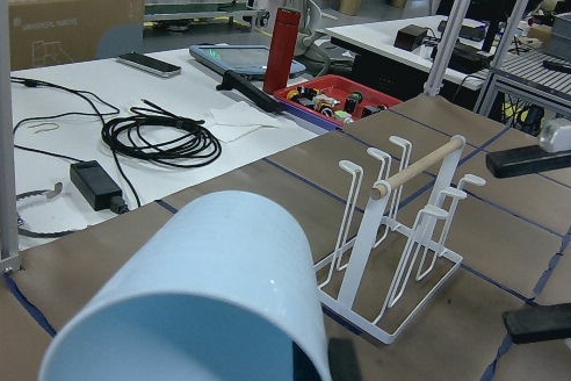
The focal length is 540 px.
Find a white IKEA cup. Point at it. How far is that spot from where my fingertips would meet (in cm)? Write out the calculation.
Where the fingertips would meet: at (331, 371), depth ≈ 16.0 cm
White IKEA cup: at (187, 333), depth ≈ 17.9 cm
Forward = object depth - fingertip depth = 17.9 - 16.0 = 1.9 cm
Right of the fingertips ≈ -4.6 cm
Down from the fingertips ≈ -0.6 cm
Straight-line distance = √(forward² + right² + down²) = √(1.9² + (-4.6)² + (-0.6)²) = 5.0 cm
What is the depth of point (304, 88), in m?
1.40
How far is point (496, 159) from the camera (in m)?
0.41
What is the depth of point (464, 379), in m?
0.58
